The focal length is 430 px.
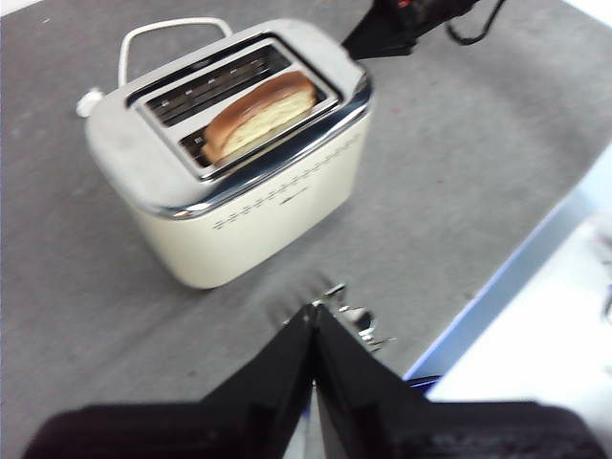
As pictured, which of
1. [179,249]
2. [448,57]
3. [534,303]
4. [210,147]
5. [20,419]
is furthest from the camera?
[448,57]

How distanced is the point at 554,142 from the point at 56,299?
2.232 ft

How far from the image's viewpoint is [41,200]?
52.9 centimetres

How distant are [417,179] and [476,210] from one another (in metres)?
0.087

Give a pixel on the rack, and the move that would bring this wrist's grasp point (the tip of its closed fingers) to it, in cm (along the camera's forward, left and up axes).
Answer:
[356,318], offset (35.7, -4.9, -7.3)

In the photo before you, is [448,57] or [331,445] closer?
[331,445]

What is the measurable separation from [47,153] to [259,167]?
36.4 centimetres

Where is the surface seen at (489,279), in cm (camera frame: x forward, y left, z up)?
(52.5, -21.2, -6.0)

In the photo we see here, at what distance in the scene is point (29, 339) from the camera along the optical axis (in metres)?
0.453

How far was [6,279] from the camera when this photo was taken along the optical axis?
481 millimetres

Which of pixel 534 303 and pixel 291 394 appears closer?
pixel 291 394

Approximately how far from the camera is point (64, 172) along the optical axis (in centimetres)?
55.0

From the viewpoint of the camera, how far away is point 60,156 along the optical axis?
22.08 inches

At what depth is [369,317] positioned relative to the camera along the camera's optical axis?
0.492 m

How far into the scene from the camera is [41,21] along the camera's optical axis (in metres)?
0.668

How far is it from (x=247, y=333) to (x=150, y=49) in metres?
0.458

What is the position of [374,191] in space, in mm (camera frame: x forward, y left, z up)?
(571, -81, 51)

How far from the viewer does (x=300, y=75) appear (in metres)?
0.362
